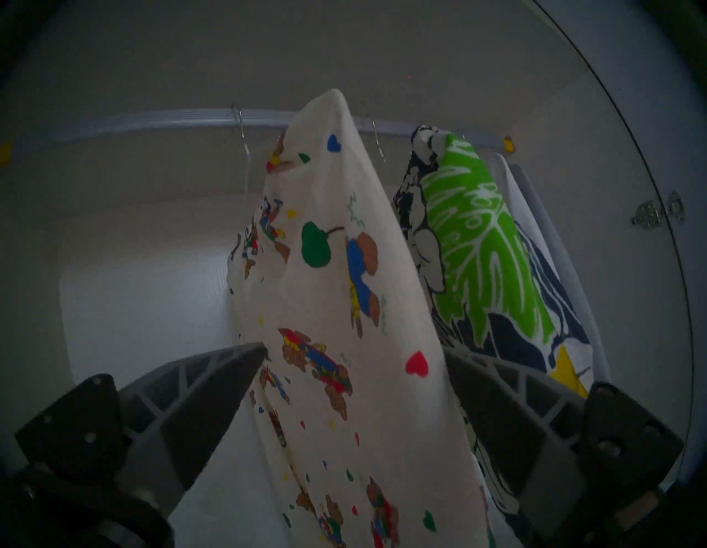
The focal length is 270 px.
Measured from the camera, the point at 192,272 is 49 cm away.
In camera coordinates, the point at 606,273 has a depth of 50 cm.
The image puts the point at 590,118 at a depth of 45 cm.
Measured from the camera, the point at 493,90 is 45 cm away.
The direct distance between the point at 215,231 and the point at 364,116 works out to 36 cm.
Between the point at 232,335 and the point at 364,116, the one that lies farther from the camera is the point at 232,335.
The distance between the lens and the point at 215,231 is 52 cm.
